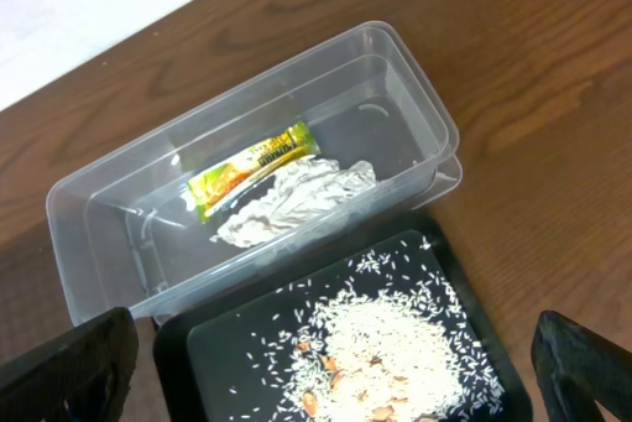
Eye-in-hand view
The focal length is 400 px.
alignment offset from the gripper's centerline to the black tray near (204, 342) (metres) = left 0.119, then down 0.209
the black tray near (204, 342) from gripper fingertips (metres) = 0.321
